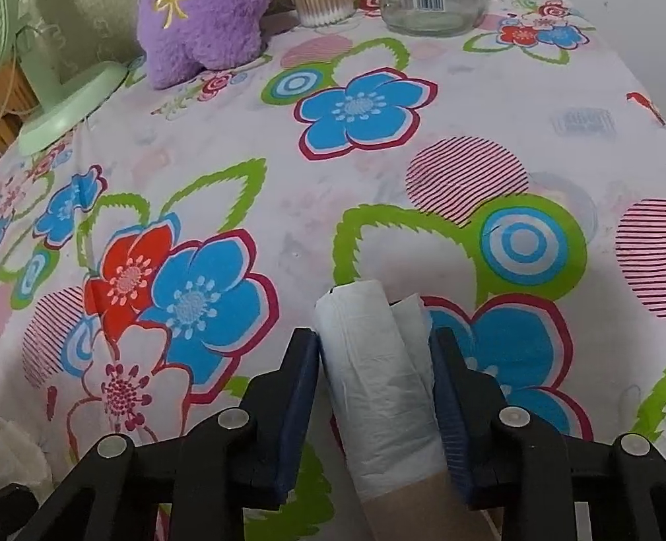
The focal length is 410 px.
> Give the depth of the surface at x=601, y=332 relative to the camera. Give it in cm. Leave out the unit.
11.2
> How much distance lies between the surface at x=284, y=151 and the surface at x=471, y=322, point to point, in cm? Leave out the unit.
13.8
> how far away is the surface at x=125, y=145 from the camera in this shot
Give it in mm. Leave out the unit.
281
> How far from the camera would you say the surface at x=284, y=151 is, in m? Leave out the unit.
0.213
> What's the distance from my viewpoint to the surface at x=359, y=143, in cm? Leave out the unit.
20.0
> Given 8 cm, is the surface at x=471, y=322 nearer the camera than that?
no
